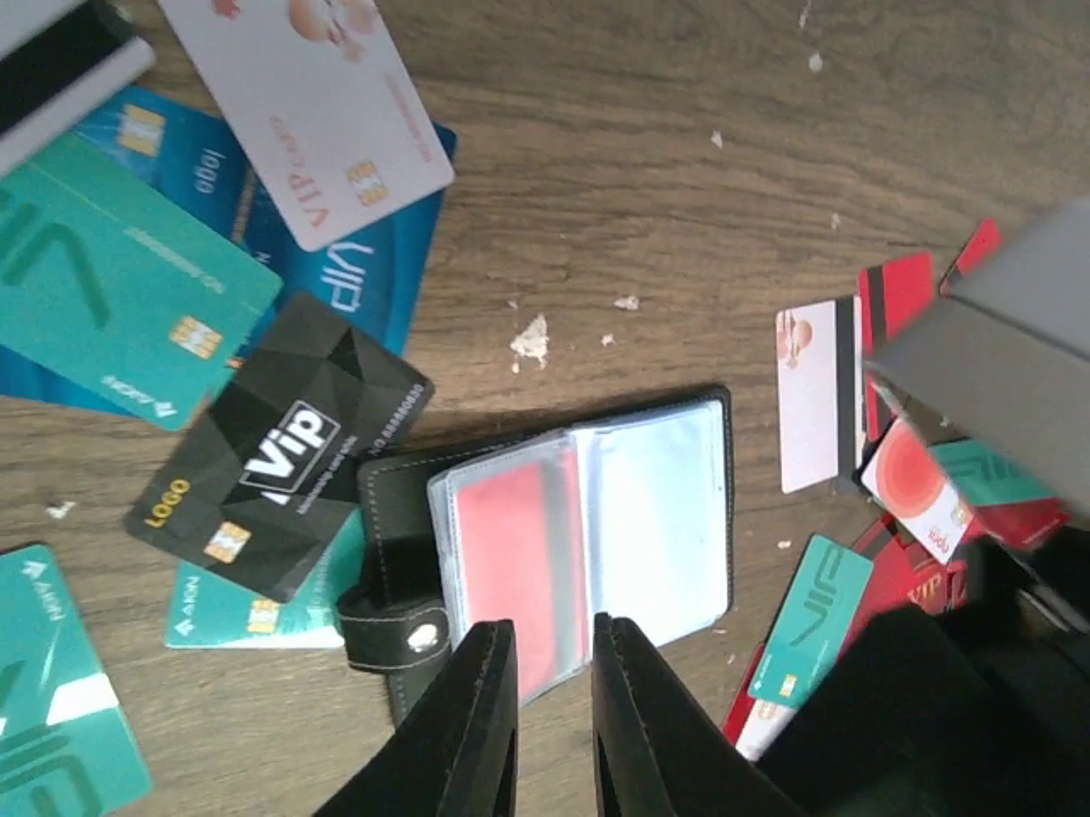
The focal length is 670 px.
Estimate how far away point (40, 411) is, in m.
0.17
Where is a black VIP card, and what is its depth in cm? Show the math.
Pixel: (251, 497)
Opposite edges: (201, 567), (366, 336)
Apparent size = √((366 − 201)² + (567 − 336)²) = 284 px
Real size ≈ 8.5 cm
Depth = focal length × real size ÷ apparent size = 670 × 8.5 ÷ 284 = 20.1 cm
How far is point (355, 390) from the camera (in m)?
0.21
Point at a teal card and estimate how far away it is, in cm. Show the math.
Pixel: (823, 599)
Opposite edges: (779, 704), (844, 548)
Apparent size = √((844 − 779)² + (704 − 548)²) = 169 px
Real size ≈ 8.5 cm
Depth = focal length × real size ÷ apparent size = 670 × 8.5 ÷ 169 = 33.7 cm
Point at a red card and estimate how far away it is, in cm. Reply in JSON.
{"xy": [898, 288], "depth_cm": 32.6}
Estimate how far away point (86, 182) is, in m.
0.17
